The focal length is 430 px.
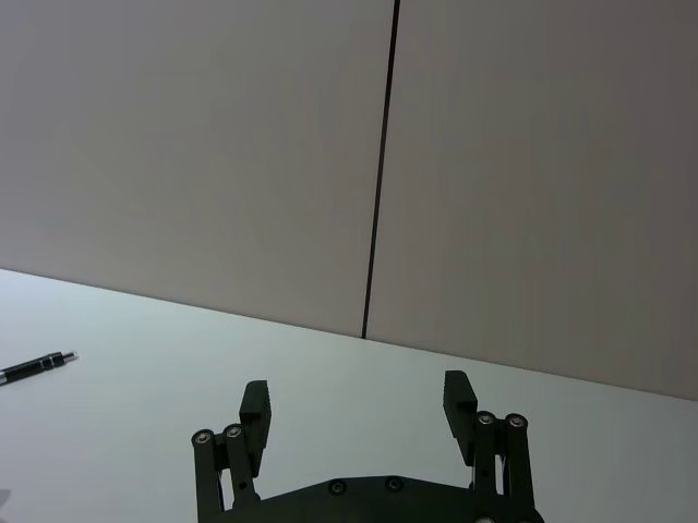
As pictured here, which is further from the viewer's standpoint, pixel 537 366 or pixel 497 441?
pixel 537 366

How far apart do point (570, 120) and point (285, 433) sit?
1.088 feet

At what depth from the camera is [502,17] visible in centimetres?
30.4

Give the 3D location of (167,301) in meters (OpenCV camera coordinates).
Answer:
(-0.212, 0.046, 0.506)

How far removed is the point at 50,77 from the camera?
417 millimetres

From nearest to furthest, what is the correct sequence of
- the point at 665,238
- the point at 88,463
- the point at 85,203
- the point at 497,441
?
the point at 497,441, the point at 88,463, the point at 665,238, the point at 85,203

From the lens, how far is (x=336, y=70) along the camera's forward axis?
1.145ft

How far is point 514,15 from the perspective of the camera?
30.2 centimetres

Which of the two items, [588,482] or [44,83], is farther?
[44,83]

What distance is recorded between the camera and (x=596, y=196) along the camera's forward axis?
34.2 centimetres

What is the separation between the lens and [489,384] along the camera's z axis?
1.344 feet

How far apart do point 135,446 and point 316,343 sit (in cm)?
18.8

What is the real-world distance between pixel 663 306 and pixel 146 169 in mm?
501

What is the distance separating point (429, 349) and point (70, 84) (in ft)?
1.460

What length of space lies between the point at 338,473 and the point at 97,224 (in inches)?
15.00

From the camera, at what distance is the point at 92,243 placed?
1.642 ft

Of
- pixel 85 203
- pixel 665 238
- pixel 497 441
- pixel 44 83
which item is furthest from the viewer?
pixel 85 203

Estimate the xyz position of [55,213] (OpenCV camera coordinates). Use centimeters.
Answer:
(-33.8, -5.7, 49.4)

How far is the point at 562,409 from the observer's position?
1.266ft

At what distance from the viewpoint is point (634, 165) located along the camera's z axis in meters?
0.325

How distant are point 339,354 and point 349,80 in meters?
0.258

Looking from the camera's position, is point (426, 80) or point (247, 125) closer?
point (426, 80)

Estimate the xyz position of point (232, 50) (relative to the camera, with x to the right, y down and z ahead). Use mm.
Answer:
(-96, -180, 363)
